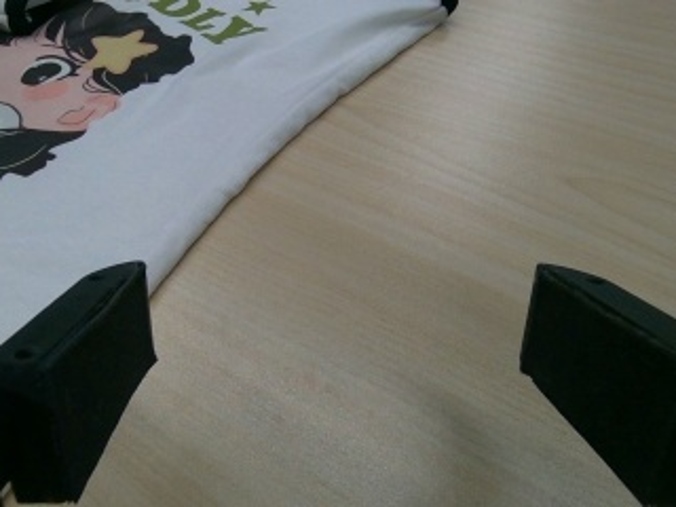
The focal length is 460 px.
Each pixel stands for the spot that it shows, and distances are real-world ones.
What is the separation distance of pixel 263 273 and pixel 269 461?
2.20 inches

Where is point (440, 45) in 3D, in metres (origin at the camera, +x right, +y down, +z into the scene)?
(0.051, -0.106, 0.239)

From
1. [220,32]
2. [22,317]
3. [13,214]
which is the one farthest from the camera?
[220,32]

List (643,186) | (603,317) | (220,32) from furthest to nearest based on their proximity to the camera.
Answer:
(220,32), (643,186), (603,317)

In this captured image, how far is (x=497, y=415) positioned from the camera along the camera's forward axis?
0.403 ft

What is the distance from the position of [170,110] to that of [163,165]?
3.5 cm

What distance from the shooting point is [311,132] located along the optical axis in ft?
0.618

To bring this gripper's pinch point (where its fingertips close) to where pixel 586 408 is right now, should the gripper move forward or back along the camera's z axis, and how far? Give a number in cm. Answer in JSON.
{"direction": "back", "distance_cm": 2.8}

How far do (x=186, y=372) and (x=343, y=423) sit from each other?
0.044 metres

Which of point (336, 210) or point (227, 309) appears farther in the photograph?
point (336, 210)

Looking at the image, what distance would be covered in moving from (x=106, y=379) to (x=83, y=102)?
0.163m

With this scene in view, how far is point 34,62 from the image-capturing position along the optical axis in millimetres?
204

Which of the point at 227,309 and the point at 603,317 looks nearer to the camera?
the point at 603,317

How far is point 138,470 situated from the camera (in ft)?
0.346

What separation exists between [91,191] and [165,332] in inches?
2.58

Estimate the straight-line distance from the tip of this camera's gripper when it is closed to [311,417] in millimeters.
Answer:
36

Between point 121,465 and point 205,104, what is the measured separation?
143 millimetres

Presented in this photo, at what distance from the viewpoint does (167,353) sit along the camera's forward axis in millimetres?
124

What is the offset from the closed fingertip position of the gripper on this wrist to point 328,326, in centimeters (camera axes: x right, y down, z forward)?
(-0.1, 1.5, 2.2)

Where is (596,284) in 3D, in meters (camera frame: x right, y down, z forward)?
(0.047, 0.006, 0.088)

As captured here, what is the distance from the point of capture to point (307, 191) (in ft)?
0.550

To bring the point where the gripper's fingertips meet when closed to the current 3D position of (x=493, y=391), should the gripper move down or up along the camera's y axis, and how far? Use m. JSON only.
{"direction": "down", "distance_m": 0.030}

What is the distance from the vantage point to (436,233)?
16.0 centimetres

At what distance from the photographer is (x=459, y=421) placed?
0.396ft

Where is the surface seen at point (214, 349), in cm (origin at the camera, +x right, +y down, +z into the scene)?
(-3.5, 2.7, 12.6)

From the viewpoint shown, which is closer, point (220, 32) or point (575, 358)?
point (575, 358)

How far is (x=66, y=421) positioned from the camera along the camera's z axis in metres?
0.058
